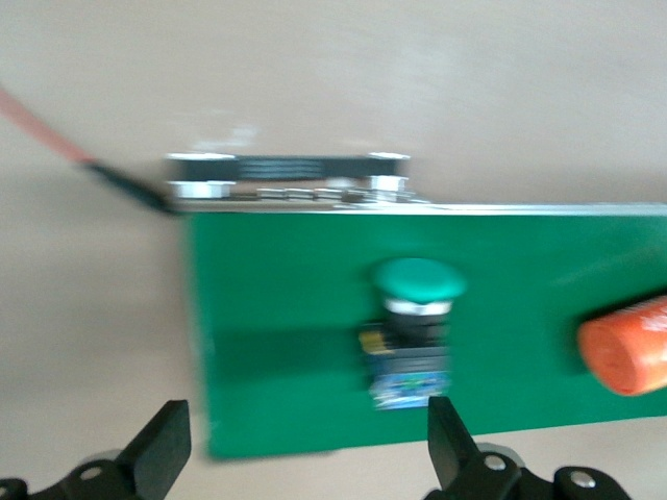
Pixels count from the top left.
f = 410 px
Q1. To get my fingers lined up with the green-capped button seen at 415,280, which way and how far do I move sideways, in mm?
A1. 52 millimetres to the right

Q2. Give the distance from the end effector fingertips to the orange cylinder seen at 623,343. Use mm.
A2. Approx. 179 millimetres

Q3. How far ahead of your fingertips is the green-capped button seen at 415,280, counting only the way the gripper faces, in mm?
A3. Approx. 53 millimetres

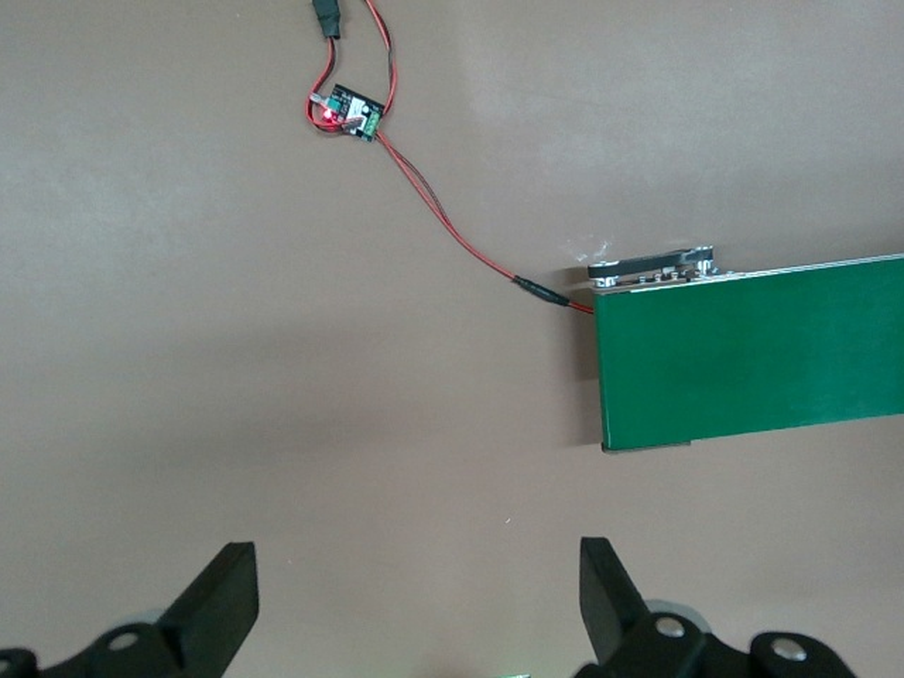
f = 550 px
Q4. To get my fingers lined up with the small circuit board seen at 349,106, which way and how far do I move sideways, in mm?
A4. 88 millimetres to the left

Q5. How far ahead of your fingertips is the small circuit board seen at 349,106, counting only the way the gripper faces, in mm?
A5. Approx. 357 millimetres

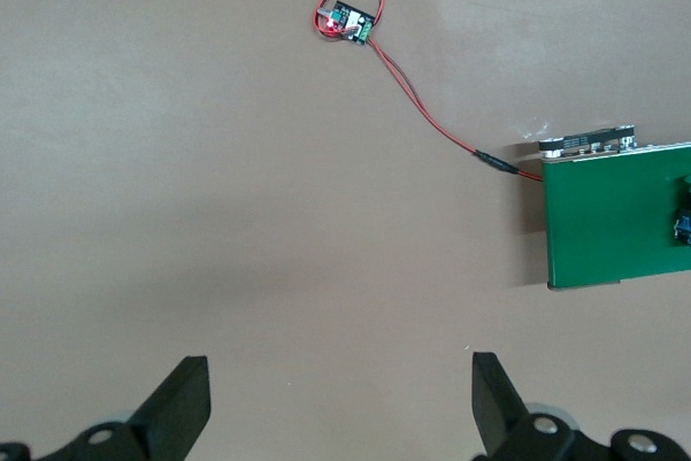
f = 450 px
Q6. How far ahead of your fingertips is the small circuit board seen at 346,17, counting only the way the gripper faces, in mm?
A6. Approx. 373 millimetres

